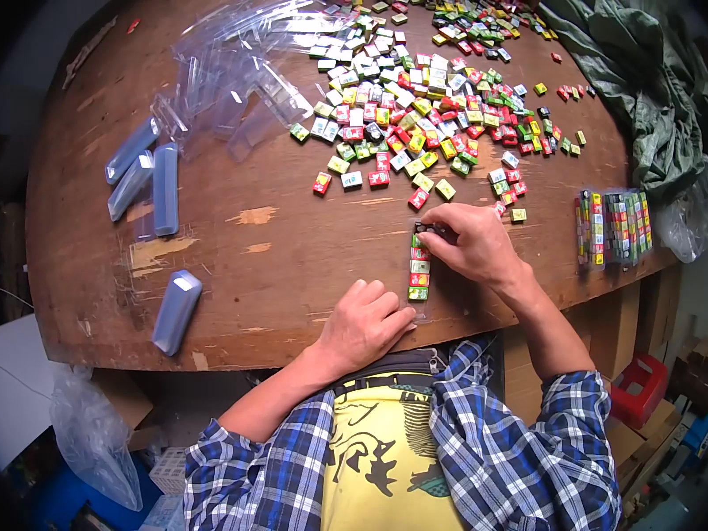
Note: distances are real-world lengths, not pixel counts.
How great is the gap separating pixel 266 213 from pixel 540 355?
405 mm

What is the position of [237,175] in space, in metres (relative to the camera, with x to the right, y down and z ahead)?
(-0.162, -0.124, 0.340)

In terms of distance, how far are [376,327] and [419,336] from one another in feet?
0.333

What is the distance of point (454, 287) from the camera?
356 mm

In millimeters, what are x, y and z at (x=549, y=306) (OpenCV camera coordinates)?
(234, 48, 265)

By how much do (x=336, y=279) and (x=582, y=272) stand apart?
430 millimetres

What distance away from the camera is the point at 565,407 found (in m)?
0.209

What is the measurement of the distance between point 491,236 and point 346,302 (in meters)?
0.181

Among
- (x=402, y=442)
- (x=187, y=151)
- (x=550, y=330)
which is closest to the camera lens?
(x=402, y=442)

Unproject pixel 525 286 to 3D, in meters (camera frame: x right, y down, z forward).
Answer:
(0.197, 0.023, 0.269)

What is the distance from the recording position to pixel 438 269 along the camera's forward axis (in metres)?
0.350

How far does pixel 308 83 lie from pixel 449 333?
0.417m

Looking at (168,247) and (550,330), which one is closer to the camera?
(550,330)

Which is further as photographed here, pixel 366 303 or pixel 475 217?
pixel 366 303

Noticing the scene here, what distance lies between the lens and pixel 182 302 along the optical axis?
32.4 cm

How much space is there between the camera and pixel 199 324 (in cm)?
36.1

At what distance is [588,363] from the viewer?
23.9 centimetres

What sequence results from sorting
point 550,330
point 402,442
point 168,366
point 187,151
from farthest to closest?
point 168,366 → point 187,151 → point 550,330 → point 402,442

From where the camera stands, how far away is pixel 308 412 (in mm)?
245

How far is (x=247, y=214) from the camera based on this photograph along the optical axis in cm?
34.7

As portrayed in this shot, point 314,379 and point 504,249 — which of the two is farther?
point 314,379

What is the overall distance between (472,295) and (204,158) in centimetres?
43.4

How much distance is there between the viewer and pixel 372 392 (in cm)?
29.1
